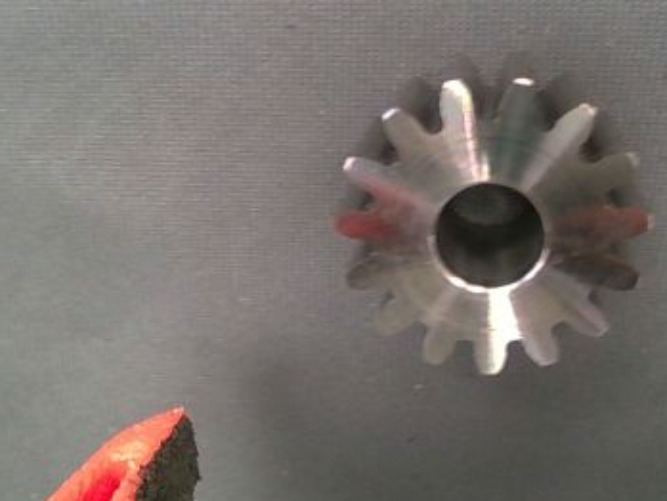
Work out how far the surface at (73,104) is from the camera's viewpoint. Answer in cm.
12.8 cm
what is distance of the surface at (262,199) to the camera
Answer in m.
0.128 m
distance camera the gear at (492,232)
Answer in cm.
10.7 cm
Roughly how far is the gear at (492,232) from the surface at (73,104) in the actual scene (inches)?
2.9 in
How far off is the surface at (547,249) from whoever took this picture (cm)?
9.6 cm
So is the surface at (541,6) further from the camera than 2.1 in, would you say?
Yes
